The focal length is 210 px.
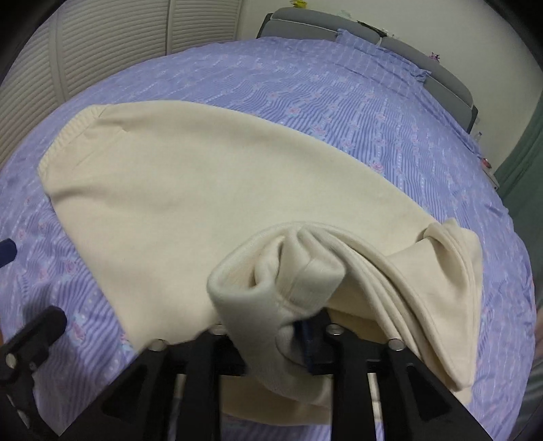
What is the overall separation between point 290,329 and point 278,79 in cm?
54.1

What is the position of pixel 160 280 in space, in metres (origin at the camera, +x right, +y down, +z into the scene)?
(-0.085, 0.034, 0.136)

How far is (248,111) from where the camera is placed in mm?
305

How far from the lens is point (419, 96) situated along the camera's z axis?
801 mm

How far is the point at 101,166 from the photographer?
170 mm

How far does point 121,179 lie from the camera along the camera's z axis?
0.169 meters

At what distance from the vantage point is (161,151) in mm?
199

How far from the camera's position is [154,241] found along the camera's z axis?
5.98 inches

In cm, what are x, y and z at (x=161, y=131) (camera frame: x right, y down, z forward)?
(-14.0, -12.6, 20.9)

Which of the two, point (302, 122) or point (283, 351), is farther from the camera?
point (302, 122)

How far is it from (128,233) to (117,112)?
214 mm

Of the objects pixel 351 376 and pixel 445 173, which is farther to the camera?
pixel 445 173

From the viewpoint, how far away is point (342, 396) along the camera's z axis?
0.149 ft

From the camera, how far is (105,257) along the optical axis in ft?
0.449

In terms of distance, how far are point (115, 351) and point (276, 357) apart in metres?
0.152

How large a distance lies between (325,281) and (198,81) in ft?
1.690

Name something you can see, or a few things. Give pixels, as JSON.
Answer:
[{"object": "leg cuffs", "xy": [272, 281]}]

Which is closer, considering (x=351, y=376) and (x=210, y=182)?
(x=351, y=376)
